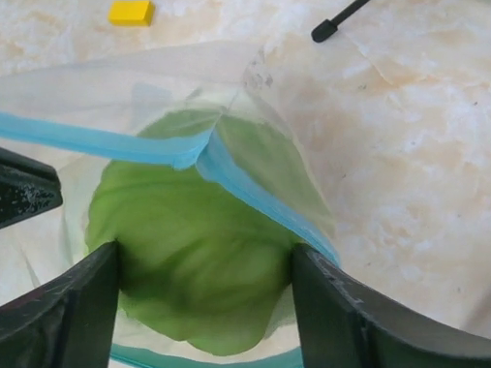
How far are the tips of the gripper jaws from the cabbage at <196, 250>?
1.7 centimetres

